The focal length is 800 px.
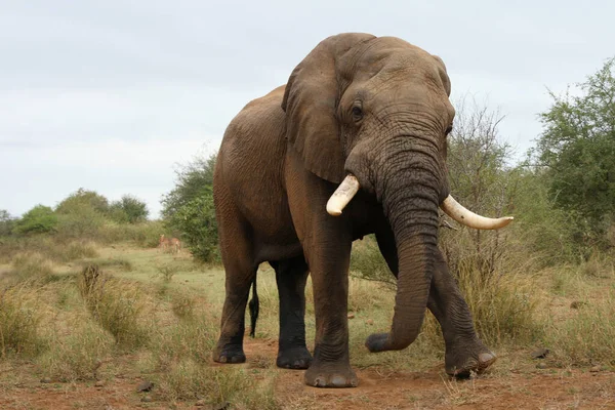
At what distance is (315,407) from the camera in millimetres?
5496

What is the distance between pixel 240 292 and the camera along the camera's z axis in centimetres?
793

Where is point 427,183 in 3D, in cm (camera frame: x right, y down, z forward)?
(81, -14, 535)

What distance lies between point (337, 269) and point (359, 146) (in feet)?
3.58

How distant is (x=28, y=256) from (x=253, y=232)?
1411 cm

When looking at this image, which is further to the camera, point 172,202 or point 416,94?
point 172,202

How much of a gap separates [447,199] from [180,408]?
2461 millimetres

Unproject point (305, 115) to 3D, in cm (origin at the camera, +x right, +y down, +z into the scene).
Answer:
(-1, -71, 631)

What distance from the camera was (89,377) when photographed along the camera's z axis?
678 cm

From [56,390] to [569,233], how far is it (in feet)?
36.1

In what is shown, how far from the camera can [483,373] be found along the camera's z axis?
6.26m

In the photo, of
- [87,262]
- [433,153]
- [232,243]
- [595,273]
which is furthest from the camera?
[87,262]

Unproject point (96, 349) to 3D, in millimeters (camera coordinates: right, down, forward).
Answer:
(-1950, 1333, 7395)

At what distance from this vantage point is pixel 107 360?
770cm

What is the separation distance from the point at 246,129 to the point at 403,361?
103 inches

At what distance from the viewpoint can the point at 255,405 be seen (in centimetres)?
538

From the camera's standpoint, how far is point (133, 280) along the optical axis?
1526cm

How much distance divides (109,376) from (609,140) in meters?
12.5

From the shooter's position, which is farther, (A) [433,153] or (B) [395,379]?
(B) [395,379]

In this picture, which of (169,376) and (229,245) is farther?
(229,245)

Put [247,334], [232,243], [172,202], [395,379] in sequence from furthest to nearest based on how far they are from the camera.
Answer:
[172,202], [247,334], [232,243], [395,379]

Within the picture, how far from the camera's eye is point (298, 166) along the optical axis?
6.49 metres

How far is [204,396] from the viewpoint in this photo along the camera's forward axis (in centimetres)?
591
